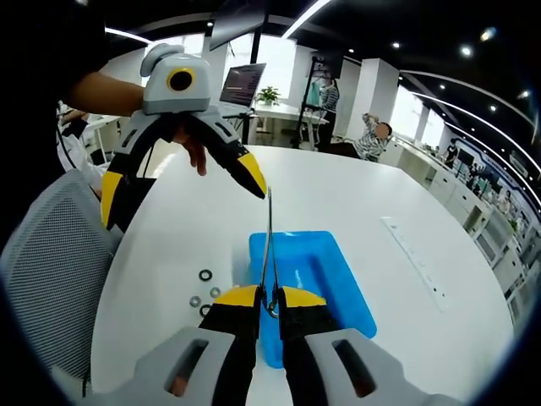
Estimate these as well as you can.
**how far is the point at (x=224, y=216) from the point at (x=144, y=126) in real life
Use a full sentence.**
The point at (x=144, y=126) and the point at (x=224, y=216) sit about 22.4 centimetres from each other.

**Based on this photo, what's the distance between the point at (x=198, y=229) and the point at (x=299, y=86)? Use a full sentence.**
The distance separating the point at (x=198, y=229) and the point at (x=299, y=86) is roughly 438.4 centimetres.

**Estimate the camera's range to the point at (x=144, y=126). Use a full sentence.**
The picture puts the point at (x=144, y=126) at a depth of 13.2 centimetres.

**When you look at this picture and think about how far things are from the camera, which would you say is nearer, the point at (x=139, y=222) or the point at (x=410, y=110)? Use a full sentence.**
Weighing the point at (x=139, y=222) against the point at (x=410, y=110) for camera distance, the nearer is the point at (x=139, y=222).

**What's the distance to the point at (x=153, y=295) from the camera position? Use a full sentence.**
The picture puts the point at (x=153, y=295) at a depth of 17.7 centimetres.

